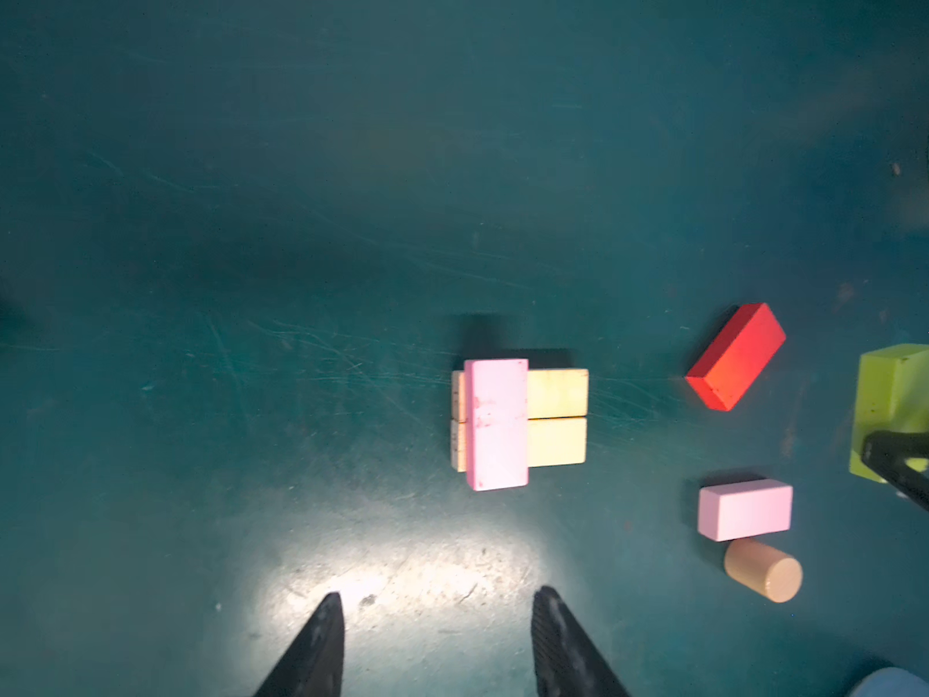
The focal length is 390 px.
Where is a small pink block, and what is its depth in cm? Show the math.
Position in the image: (744, 509)
Edges: (698, 516), (791, 503)
Apparent size = √((791 − 698)² + (516 − 503)²) = 94 px
Real size ≈ 6.5 cm
Distance from the camera = focal length × real size / apparent size = 390 × 6.5 / 94 = 27.0 cm
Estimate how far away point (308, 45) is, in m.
0.184
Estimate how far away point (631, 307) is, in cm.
23.7
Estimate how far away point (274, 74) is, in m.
0.182
